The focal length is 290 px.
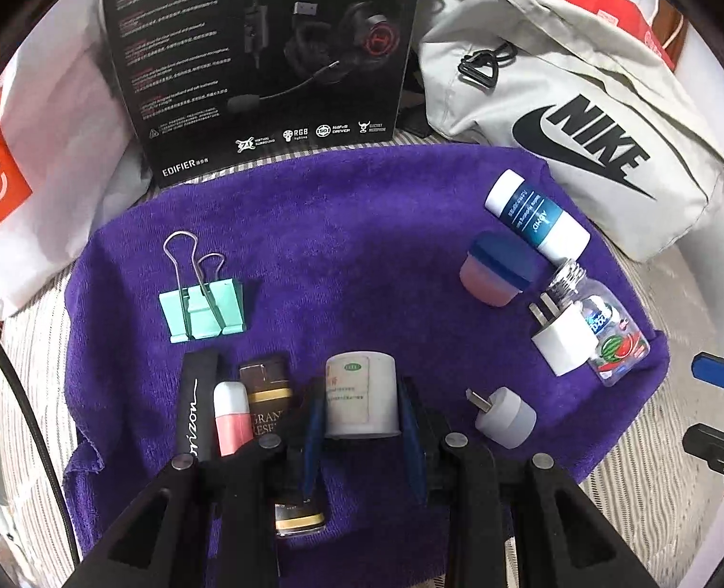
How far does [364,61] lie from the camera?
16.5cm

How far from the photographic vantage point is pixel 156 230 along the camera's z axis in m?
0.137

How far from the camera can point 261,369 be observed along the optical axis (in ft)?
0.384

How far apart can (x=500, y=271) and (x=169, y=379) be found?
173 millimetres

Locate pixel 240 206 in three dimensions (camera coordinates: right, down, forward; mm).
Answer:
(-70, -52, 154)

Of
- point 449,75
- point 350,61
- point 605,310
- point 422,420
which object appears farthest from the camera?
point 449,75

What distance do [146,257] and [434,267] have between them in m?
0.172

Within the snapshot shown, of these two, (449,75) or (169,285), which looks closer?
(169,285)

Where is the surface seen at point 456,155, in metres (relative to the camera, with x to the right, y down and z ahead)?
(0.066, -0.099, 0.183)

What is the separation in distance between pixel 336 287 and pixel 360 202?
0.206ft

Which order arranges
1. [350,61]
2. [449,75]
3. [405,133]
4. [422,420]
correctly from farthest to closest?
[405,133], [449,75], [350,61], [422,420]

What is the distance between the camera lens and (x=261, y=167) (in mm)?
150

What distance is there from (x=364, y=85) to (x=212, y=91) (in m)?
0.112

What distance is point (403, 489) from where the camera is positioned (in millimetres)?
105

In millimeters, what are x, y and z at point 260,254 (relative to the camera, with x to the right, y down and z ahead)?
(-58, -23, 158)

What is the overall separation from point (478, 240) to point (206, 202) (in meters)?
0.149

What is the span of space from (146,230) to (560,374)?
0.825ft

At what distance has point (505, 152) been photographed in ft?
0.621

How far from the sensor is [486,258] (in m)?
0.133

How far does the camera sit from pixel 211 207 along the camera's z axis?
14.7 centimetres

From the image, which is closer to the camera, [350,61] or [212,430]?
[212,430]

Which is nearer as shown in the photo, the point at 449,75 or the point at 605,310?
the point at 605,310

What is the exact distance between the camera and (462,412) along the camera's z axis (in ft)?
0.409
